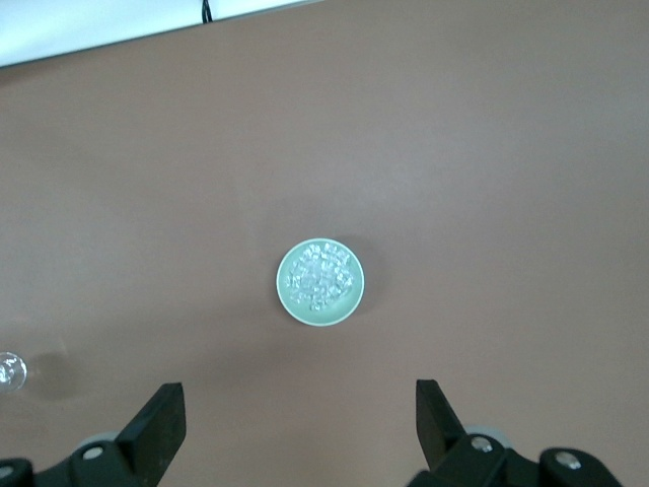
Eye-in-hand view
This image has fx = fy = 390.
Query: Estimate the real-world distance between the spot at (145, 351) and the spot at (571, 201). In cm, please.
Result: About 75.4 centimetres apart.
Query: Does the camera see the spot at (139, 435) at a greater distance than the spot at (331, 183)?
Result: no
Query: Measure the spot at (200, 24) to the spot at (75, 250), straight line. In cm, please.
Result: About 42.9 centimetres.
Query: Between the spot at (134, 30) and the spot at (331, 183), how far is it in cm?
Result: It comes to 40.6 centimetres.
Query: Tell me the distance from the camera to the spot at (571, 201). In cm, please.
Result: Its depth is about 63.9 centimetres.
